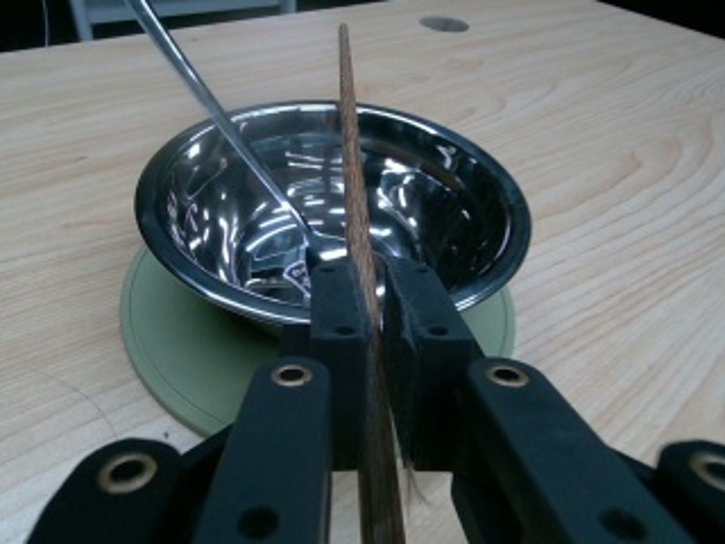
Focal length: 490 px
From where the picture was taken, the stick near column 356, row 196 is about 6.0 inches away.
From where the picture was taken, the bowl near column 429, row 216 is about 8.3 inches away.
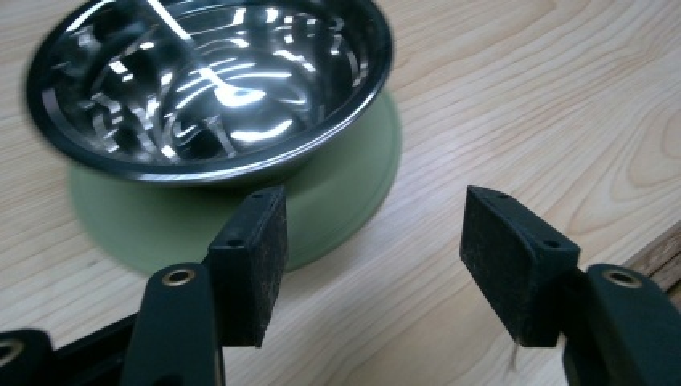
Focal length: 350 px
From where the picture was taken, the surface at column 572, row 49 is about 8.6 inches away.
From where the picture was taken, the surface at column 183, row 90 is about 6.5 inches away.
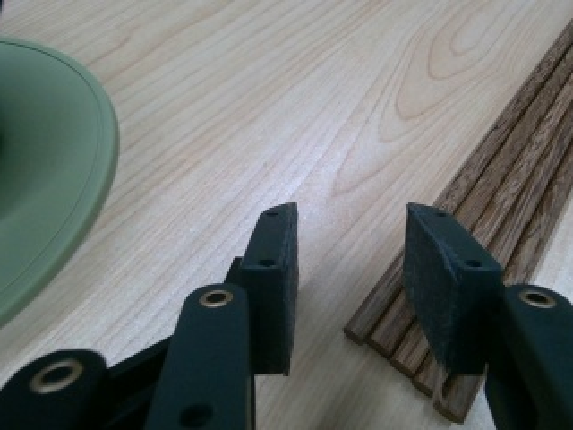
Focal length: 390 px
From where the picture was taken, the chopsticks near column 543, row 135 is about 5.5 inches away.
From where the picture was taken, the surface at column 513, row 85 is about 6.3 inches away.
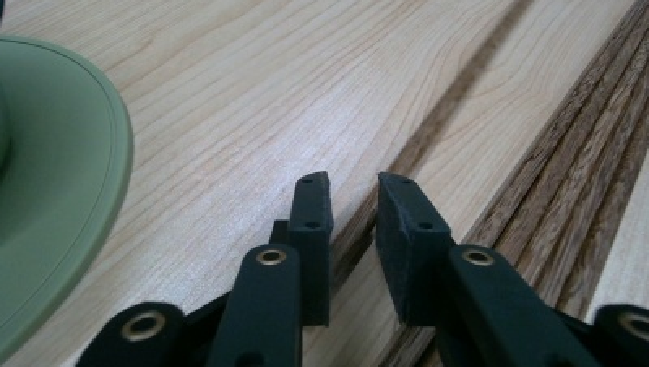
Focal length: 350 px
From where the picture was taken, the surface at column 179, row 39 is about 6.4 inches away.
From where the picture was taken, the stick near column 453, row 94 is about 5.8 inches away.
